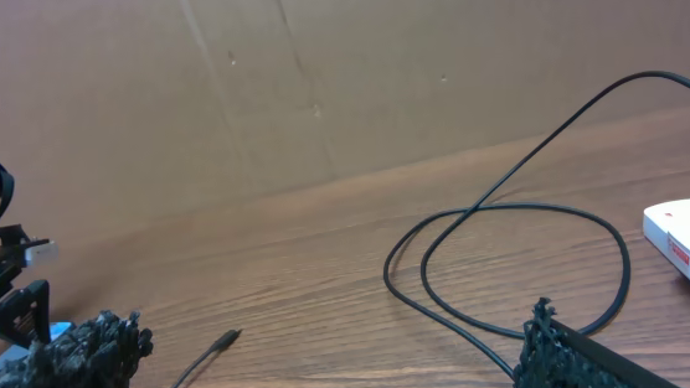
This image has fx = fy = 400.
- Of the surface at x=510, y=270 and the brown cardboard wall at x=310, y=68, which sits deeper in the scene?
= brown cardboard wall at x=310, y=68
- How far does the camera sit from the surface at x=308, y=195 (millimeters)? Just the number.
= 641
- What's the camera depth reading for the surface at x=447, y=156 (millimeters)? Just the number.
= 613
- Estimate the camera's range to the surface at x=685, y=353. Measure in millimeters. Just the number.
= 256
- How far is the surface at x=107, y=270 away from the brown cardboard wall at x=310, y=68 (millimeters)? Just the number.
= 445
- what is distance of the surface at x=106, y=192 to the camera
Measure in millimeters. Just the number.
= 751
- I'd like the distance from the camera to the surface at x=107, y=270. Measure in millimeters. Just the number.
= 617
